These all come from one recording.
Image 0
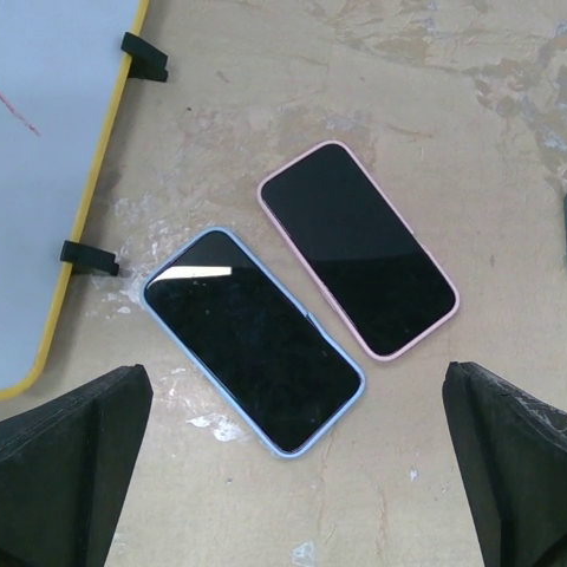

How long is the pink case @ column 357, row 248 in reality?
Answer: Roughly 0.149 m.
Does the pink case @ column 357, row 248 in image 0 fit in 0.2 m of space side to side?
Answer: yep
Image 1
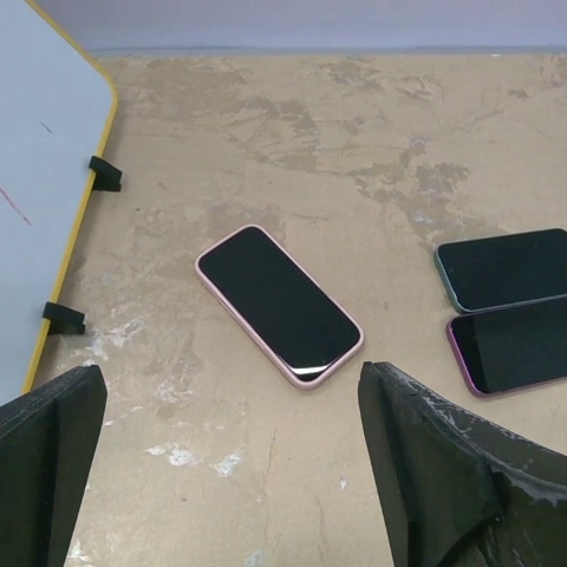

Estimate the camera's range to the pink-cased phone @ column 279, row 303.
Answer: 0.430 m from the camera.
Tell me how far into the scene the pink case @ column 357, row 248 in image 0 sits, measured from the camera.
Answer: Somewhere near 0.343 m.
